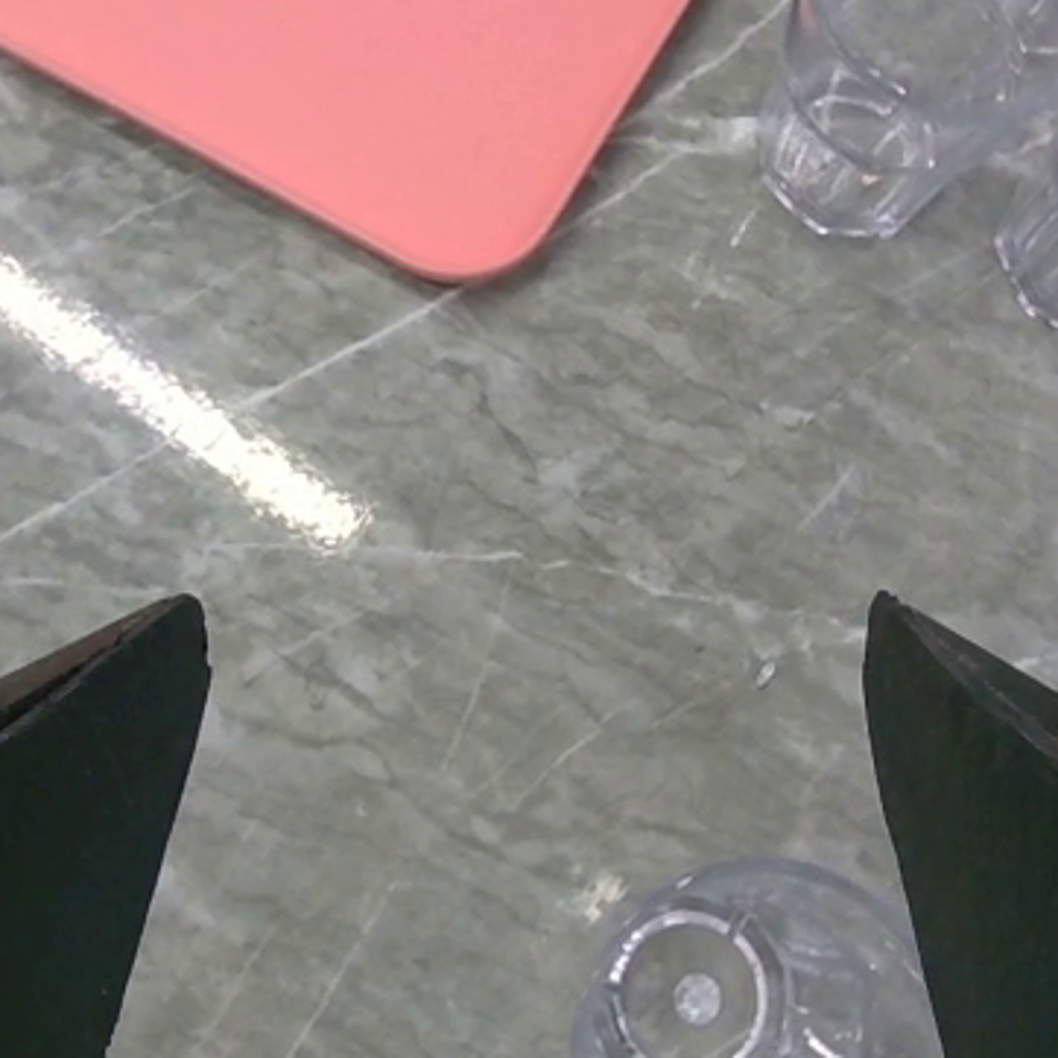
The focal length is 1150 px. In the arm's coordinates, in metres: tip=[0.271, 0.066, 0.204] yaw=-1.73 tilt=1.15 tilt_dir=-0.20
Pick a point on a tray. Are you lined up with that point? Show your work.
Tray: at (393, 7)
Where the gripper would land, going straight down: (497, 731)
Error right in the picture ≈ -0.042 m
Error up in the picture ≈ 0.243 m
Picture right, in the arm's axes = (cos(yaw), sin(yaw)) = (cos(-1.73), sin(-1.73)) = (-0.159, -0.987)
Picture up, in the arm's axes = (-sin(yaw), cos(yaw)) = (0.987, -0.159)
Move = error right · picture right + error up · picture up = -0.042 · (-0.159, -0.987) + 0.243 · (0.987, -0.159) = (0.247, 0.003) m
New position = tip + move = (0.271, 0.066) + (0.247, 0.003) = (0.518, 0.069) m
Distance to move = √(0.247² + 0.003²) = 0.247 m
Lined up (within 0.02 m)? 0.247 ≥ 0.02, so no
